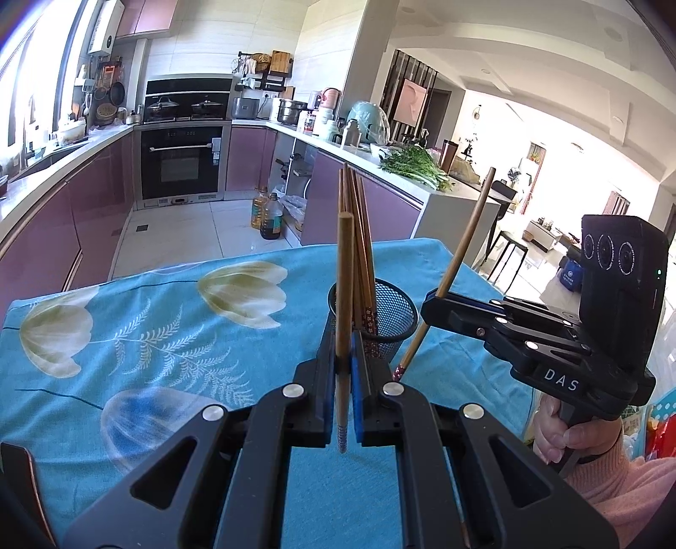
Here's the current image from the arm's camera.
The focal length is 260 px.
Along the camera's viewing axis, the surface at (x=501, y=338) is 12 centimetres out.
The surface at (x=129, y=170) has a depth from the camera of 152 centimetres.
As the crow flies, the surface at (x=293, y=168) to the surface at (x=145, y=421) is 181 centimetres.
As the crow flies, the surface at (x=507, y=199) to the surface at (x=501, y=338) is 262 centimetres.
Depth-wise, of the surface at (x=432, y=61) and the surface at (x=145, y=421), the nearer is the surface at (x=145, y=421).
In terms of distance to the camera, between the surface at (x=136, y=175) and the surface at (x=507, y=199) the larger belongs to the surface at (x=507, y=199).
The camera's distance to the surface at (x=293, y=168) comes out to 173 centimetres.
